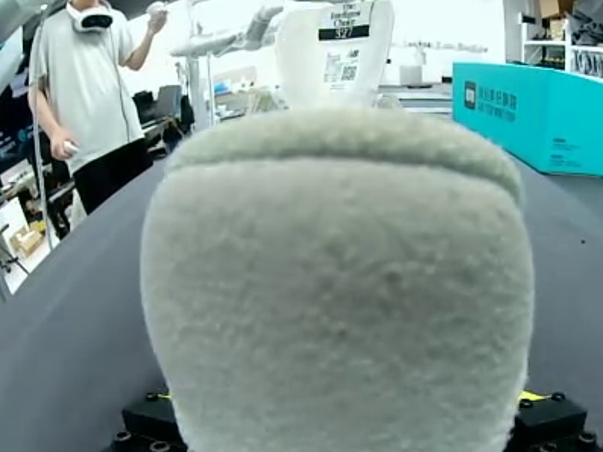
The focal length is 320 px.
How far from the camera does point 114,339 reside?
0.583ft

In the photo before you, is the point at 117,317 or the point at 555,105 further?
the point at 555,105

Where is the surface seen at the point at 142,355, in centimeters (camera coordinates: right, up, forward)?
(-9.8, -7.2, 16.2)

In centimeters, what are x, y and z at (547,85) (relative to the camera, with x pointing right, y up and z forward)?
(28.4, 18.6, 27.5)

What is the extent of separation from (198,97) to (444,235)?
2.240m

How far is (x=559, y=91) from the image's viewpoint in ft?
0.872

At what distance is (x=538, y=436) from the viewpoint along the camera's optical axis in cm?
4.7

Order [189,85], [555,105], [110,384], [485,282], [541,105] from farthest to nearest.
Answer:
1. [189,85]
2. [541,105]
3. [555,105]
4. [110,384]
5. [485,282]

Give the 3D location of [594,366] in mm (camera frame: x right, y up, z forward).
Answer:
(143, -66, 96)

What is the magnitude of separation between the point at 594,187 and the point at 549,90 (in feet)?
0.450

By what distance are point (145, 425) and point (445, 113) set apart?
867 millimetres

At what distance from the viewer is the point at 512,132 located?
1.250 ft

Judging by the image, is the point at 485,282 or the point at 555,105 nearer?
the point at 485,282

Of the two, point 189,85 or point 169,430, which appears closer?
point 169,430

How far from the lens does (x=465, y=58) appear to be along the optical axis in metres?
3.357

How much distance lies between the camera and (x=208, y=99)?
2019 millimetres

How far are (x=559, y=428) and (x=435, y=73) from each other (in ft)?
8.467

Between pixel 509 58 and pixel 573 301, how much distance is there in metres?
4.951

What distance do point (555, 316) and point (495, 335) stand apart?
148 mm

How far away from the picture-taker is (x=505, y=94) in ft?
1.259

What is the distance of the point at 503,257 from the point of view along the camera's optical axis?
0.040m

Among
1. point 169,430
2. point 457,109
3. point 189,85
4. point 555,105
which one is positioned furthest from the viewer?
point 189,85

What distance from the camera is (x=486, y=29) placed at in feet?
10.615
